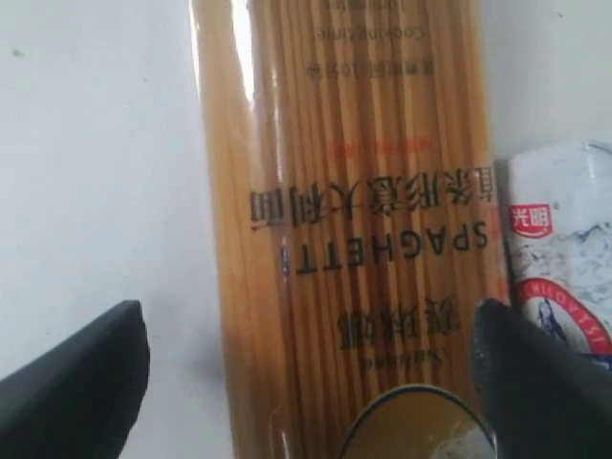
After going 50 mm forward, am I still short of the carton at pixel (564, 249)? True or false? False
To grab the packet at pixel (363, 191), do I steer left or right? right
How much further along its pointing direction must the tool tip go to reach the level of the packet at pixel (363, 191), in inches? 0.8
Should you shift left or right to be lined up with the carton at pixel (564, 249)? right
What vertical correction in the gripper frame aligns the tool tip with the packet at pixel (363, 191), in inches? 1.2 up
